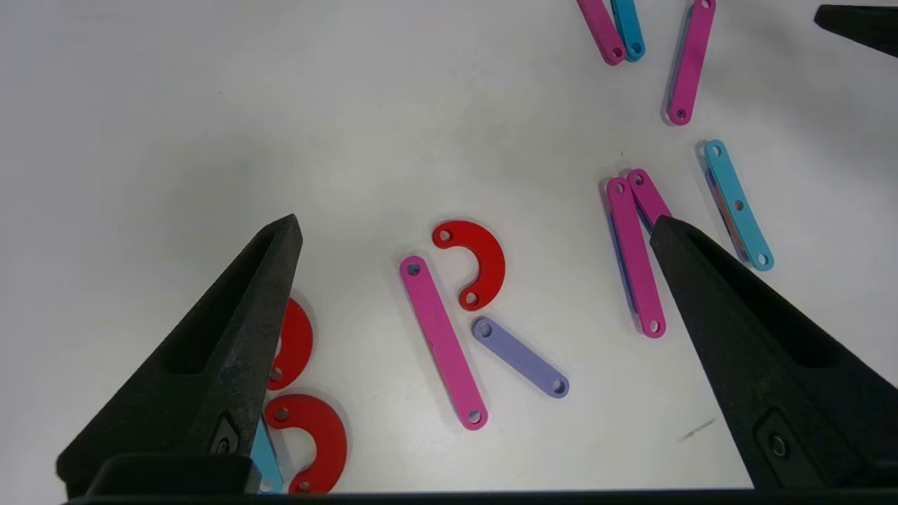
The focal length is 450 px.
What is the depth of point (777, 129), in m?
0.414
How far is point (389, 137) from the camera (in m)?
0.343
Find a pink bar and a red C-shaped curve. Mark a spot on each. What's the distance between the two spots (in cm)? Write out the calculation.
Pink bar: pixel (422, 292), depth: about 32.2 cm
Red C-shaped curve: pixel (463, 233), depth: about 33.9 cm
Gap in the image plane: about 5.1 cm
Depth gap = 33.9 - 32.2 = 1.7 cm
Straight-line distance = sqrt(gap in the image plane^2 + depth gap^2) = sqrt(5.1^2 + 1.7^2) = 5.4 cm
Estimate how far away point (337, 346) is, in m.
0.316
